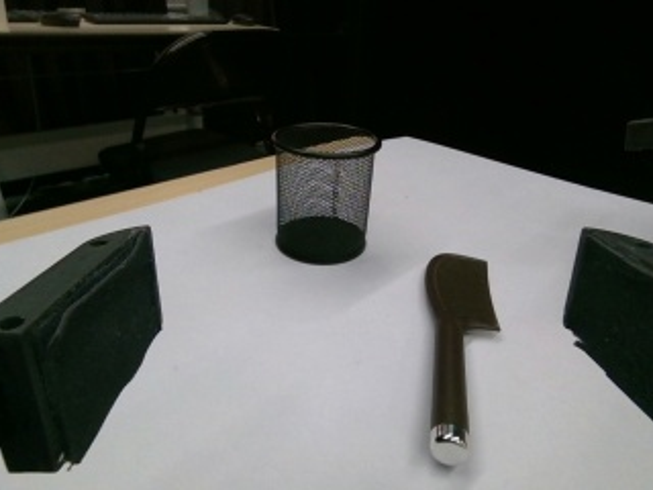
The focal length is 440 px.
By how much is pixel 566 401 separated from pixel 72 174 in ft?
7.265

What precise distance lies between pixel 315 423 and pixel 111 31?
1.022 m

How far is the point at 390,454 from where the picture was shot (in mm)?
224

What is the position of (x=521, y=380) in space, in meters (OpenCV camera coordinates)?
(0.121, 0.084, 0.272)

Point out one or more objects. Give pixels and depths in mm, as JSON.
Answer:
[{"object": "cup", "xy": [325, 190], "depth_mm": 347}, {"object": "comb", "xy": [454, 337], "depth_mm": 281}]

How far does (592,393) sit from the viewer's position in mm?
266

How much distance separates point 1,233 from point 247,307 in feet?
0.961

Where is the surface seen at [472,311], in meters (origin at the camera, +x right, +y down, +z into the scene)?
(0.106, 0.048, 0.320)

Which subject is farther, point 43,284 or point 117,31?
point 117,31

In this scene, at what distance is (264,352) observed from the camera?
0.285m

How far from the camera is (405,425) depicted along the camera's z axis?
0.240 m

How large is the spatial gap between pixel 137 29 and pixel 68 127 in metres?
0.686

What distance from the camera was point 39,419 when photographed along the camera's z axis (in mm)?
63

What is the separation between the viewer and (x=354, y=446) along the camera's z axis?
0.746 ft

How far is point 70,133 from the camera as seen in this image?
155.2 cm

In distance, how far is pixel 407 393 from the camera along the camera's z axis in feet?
0.852

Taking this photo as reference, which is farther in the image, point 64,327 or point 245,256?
point 245,256

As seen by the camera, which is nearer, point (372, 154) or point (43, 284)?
point (43, 284)
